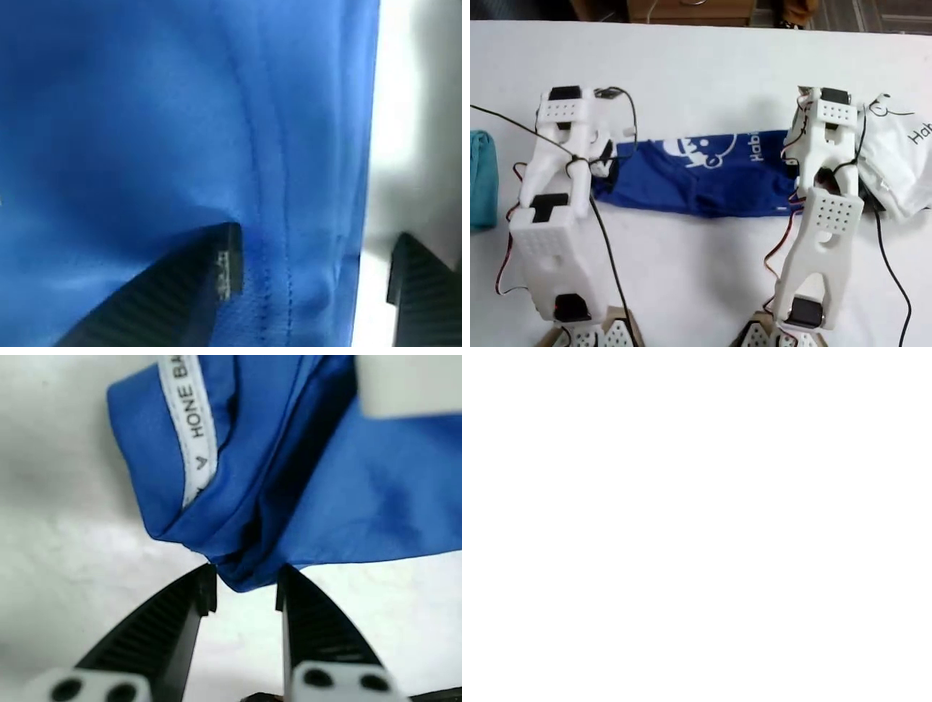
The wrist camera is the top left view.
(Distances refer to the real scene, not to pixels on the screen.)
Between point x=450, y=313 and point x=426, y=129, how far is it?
4 cm

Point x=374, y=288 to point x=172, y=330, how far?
6 cm

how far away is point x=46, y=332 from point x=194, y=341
6 cm

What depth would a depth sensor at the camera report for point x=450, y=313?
9 cm

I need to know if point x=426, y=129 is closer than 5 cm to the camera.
No

